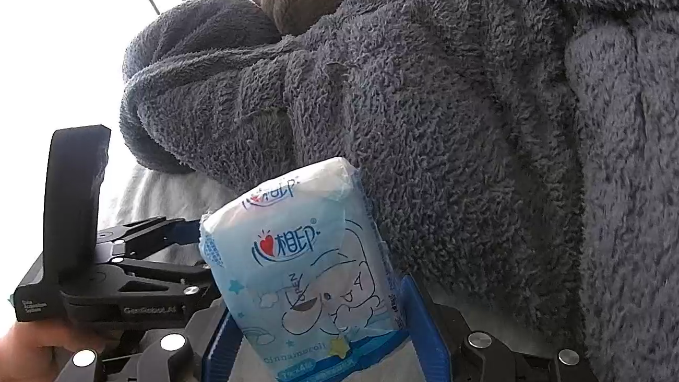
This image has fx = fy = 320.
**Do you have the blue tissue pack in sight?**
yes

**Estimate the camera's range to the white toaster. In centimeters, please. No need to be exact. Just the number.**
not visible

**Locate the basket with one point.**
no basket in this image

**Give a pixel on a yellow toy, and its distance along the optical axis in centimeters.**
no yellow toy in view

